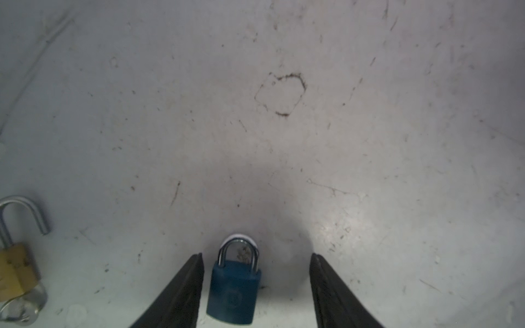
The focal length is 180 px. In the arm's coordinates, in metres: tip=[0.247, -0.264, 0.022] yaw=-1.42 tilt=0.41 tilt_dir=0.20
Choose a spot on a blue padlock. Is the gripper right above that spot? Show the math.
Blue padlock: at (233, 292)
Where the gripper would land: (256, 268)
Offset right in the picture ≈ -0.011 m
Offset up in the picture ≈ -0.010 m
Picture right, in the arm's axes = (cos(yaw), sin(yaw)) = (cos(-1.42), sin(-1.42)) = (0.150, -0.989)
Picture up, in the arm's axes = (-sin(yaw), cos(yaw)) = (0.989, 0.150)
Move = offset right * picture right + offset up * picture up = -0.011 * (0.150, -0.989) + (-0.010) * (0.989, 0.150) = (-0.012, 0.009) m
Goal = tip + move = (0.247, -0.264) + (-0.012, 0.009) = (0.235, -0.255) m
Distance to move = sqrt((-0.012)^2 + 0.009^2) = 0.015 m
Lined up (within 0.02 m)? 0.015 < 0.02, so yes
